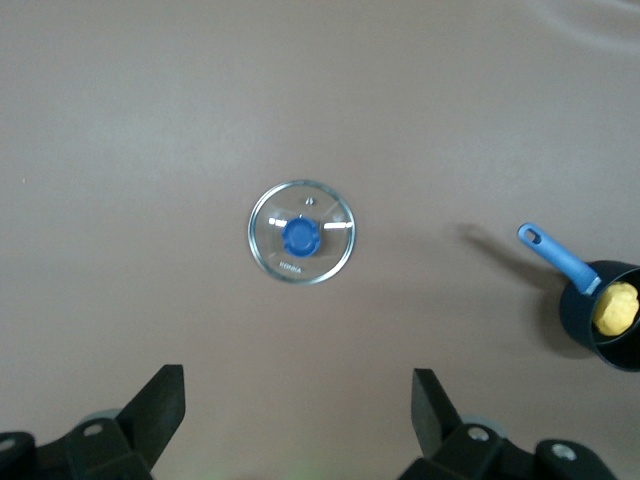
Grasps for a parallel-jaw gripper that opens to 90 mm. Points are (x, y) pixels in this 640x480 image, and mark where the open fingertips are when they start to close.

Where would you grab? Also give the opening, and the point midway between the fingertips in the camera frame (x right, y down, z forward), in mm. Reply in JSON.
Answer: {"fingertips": [[277, 231], [325, 239]], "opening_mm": 78, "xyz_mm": [-34, -14, 614]}

